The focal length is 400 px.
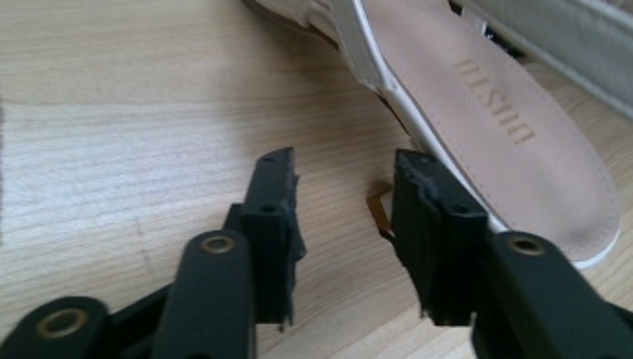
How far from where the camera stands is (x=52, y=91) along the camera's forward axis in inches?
4.52

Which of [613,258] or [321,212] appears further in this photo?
[613,258]

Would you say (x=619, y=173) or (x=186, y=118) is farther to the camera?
(x=619, y=173)

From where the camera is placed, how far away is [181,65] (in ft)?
0.438

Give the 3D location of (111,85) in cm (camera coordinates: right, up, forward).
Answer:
(-6.5, 2.9, 12.2)

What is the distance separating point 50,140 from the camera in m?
0.112

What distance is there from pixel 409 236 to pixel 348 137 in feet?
0.233

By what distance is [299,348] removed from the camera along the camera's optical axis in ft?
0.428

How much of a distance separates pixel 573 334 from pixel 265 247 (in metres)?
0.050

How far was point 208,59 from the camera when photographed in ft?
0.454

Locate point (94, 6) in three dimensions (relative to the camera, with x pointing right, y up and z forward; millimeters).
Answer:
(-72, 56, 126)

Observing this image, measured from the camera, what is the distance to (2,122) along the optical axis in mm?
108

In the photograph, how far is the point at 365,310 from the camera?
144 mm

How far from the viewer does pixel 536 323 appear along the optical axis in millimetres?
57

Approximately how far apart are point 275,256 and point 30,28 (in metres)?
0.106

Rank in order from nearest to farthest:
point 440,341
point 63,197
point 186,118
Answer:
point 63,197 → point 186,118 → point 440,341

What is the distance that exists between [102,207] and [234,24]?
0.079m

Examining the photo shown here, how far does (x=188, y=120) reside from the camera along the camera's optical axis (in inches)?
5.14

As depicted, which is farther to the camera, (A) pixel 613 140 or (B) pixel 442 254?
(A) pixel 613 140

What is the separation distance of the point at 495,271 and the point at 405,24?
0.117 meters

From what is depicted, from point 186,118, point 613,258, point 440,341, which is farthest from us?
point 613,258

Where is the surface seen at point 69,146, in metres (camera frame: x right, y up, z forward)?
(-0.073, 0.010, 0.114)

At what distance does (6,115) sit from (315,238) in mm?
101
